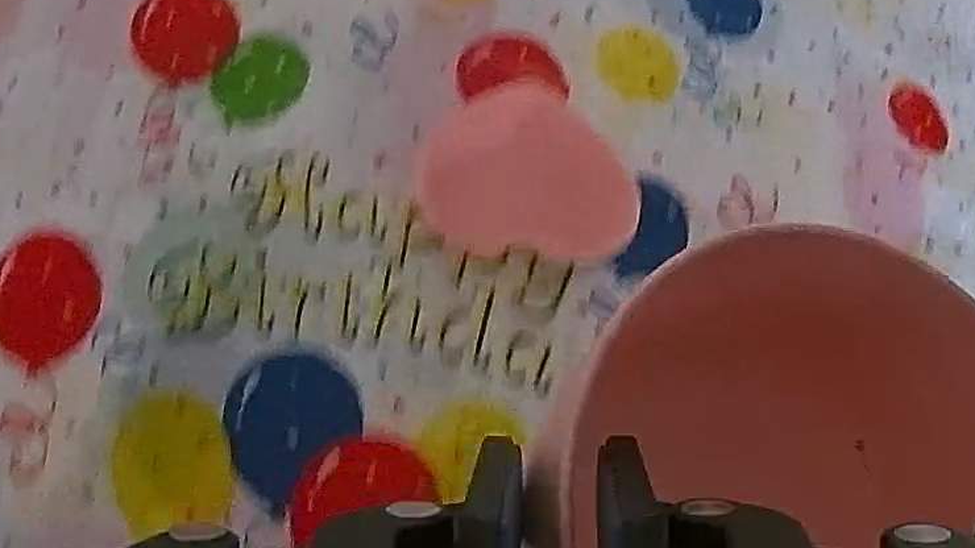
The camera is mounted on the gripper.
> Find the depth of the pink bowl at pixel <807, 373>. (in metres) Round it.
~0.19 metres.
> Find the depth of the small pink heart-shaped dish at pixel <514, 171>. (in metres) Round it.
~0.34 metres.
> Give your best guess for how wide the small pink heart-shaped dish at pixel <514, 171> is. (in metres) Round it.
~0.08 metres.
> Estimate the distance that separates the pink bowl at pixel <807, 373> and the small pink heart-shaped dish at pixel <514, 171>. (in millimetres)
~170 millimetres.
